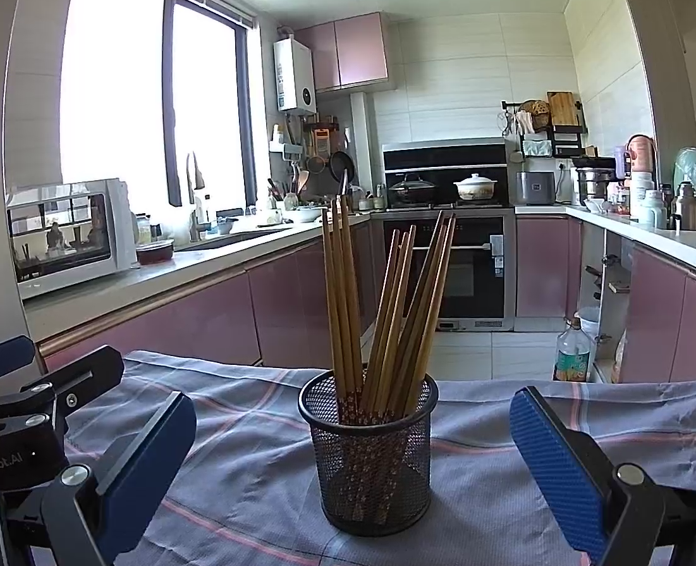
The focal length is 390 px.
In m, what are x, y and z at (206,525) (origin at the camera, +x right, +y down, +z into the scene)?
(-0.107, 0.182, 0.237)

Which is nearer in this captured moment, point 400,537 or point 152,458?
point 152,458

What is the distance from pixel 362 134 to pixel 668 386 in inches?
111.11

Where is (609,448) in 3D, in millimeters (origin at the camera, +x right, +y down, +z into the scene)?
(219, 138, 250)

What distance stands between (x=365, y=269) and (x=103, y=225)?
1775mm

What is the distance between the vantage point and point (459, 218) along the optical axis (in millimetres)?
2284

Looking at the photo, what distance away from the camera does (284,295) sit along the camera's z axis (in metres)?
1.447

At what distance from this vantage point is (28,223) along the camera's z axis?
0.654 m

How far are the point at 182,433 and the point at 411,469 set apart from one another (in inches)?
6.74

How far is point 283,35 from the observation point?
239.7 cm

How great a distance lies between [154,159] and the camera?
64.46 inches

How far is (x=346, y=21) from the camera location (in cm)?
243.8

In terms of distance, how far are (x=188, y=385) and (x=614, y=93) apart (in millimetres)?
2379

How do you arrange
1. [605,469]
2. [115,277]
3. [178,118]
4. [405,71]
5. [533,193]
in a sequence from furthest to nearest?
[405,71] → [533,193] → [178,118] → [115,277] → [605,469]

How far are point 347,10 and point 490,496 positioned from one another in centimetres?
296.6

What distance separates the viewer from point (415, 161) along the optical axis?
2.703 meters

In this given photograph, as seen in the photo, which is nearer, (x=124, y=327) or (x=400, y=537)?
(x=400, y=537)

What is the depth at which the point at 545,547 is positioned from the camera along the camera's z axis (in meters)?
0.186

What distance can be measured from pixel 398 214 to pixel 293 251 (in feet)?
3.527

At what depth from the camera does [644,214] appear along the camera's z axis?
1.165m

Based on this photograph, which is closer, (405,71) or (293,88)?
(293,88)

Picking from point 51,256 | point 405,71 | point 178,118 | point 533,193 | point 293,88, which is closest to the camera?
point 51,256

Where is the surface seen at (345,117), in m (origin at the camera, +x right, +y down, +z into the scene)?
(-0.021, -1.302, 2.863)
